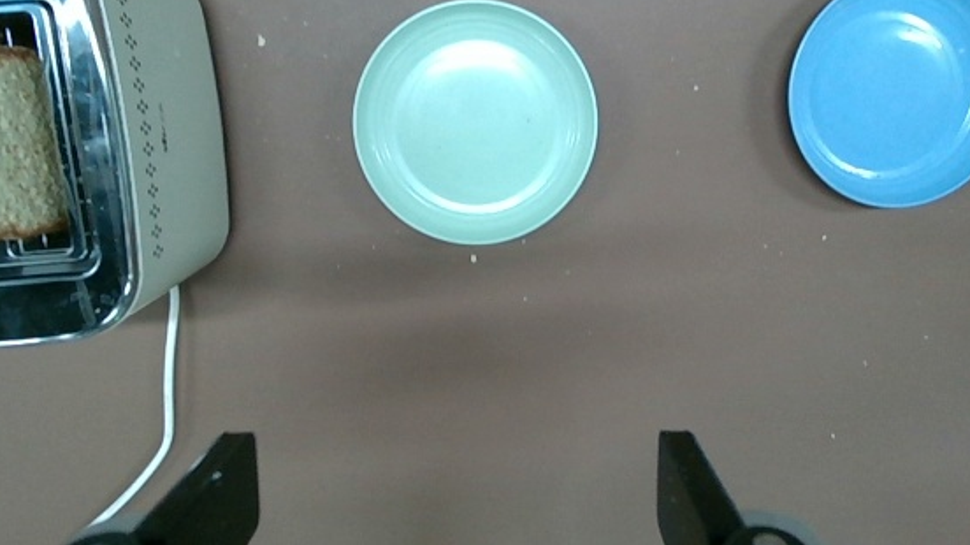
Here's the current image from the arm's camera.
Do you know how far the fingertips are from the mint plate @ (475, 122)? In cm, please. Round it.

42

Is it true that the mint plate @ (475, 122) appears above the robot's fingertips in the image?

yes

